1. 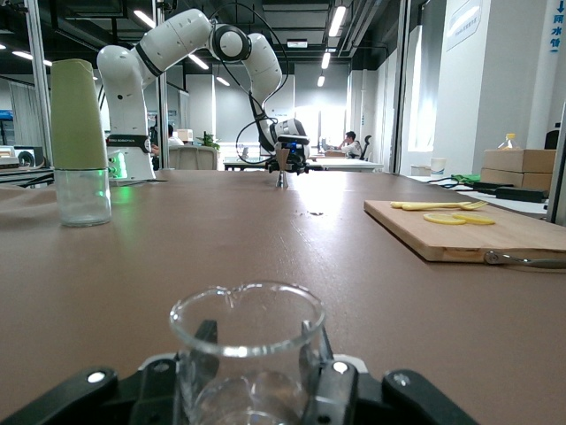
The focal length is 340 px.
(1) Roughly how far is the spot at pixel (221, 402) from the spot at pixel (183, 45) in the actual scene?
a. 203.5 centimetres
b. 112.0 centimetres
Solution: b
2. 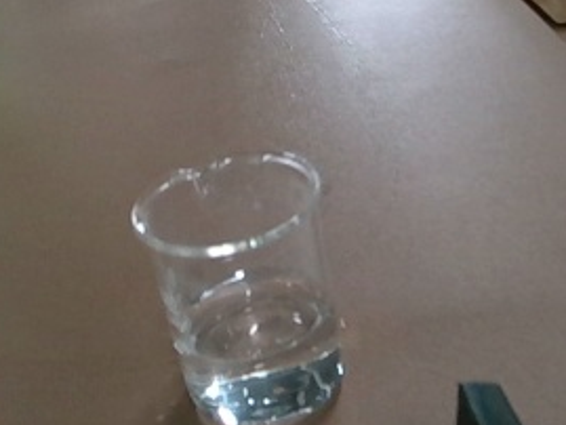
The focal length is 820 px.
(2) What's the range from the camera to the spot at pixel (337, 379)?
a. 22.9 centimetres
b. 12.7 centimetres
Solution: a
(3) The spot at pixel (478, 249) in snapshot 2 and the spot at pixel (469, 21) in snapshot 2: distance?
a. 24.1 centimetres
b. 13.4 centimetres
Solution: a
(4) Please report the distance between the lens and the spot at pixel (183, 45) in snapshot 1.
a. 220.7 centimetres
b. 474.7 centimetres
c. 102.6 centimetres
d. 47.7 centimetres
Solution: c
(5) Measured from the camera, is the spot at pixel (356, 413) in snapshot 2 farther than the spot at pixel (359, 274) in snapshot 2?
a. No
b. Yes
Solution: a
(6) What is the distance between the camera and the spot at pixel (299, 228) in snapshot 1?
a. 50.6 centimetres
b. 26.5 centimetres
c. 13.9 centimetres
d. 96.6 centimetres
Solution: a
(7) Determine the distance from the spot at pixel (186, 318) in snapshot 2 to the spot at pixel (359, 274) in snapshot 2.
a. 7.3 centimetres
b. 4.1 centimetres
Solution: a
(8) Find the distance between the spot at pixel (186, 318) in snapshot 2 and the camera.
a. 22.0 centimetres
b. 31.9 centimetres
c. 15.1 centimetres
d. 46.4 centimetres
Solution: a
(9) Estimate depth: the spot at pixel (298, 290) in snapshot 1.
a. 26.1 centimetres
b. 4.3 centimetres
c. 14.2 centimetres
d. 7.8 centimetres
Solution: c
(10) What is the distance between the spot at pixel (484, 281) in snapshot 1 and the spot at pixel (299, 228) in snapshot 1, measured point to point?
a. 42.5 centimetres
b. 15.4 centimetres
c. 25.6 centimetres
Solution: c
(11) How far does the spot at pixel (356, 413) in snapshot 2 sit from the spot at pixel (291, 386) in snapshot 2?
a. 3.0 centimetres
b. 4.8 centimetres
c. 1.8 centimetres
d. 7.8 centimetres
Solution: c
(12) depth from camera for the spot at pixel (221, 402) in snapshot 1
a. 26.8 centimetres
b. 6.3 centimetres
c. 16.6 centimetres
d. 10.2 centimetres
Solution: d
